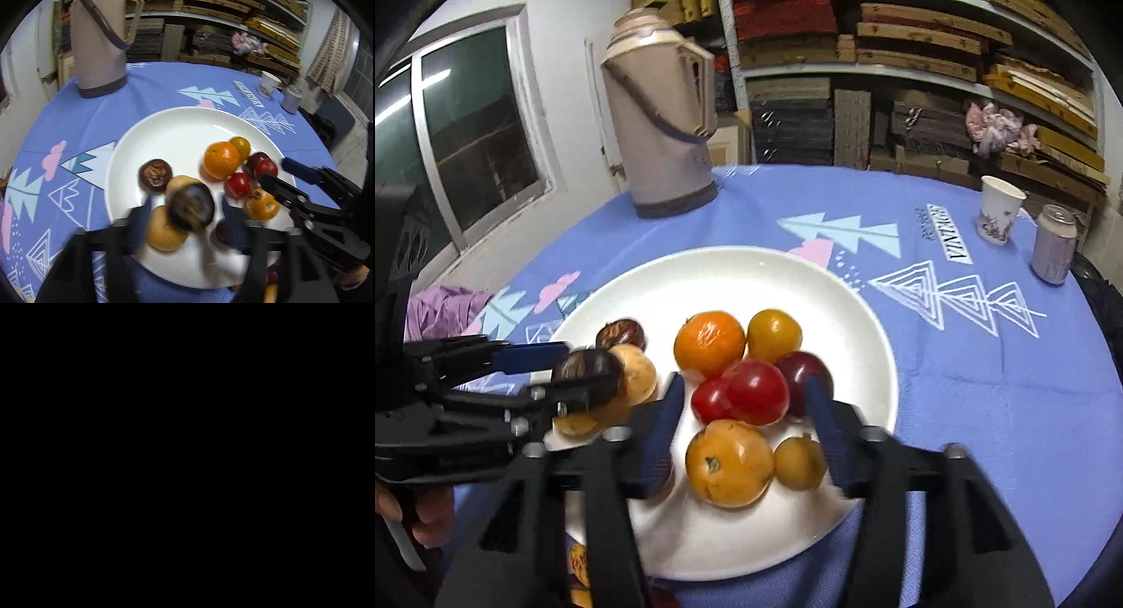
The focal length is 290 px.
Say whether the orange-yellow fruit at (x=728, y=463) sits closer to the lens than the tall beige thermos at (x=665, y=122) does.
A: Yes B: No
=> A: Yes
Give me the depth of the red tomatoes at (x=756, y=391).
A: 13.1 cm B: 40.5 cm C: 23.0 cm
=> A: 13.1 cm
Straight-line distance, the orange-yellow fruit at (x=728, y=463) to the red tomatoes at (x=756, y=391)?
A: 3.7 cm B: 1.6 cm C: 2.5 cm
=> A: 3.7 cm
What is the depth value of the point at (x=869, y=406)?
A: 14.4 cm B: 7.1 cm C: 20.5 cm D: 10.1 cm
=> A: 14.4 cm
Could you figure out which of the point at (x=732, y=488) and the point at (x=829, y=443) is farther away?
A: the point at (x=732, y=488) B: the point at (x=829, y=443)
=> A: the point at (x=732, y=488)
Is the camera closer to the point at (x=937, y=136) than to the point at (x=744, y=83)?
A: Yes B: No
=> A: Yes
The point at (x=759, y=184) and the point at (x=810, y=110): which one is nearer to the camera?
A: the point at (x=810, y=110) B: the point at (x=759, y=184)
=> B: the point at (x=759, y=184)
